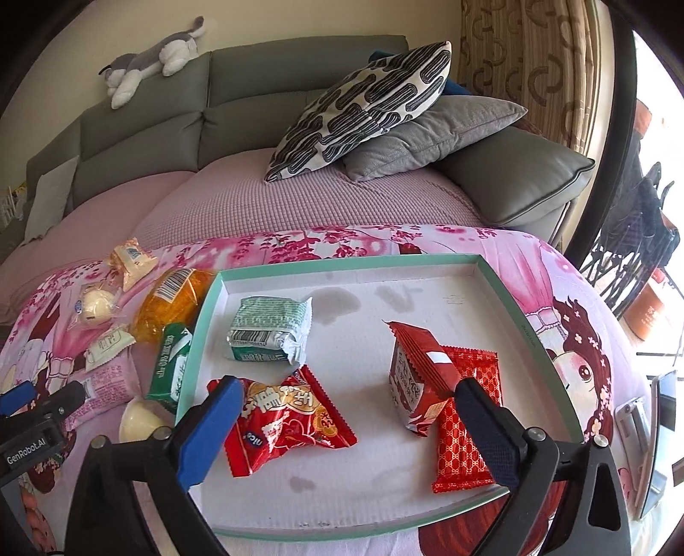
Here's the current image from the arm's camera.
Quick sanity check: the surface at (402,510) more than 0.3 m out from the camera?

nope

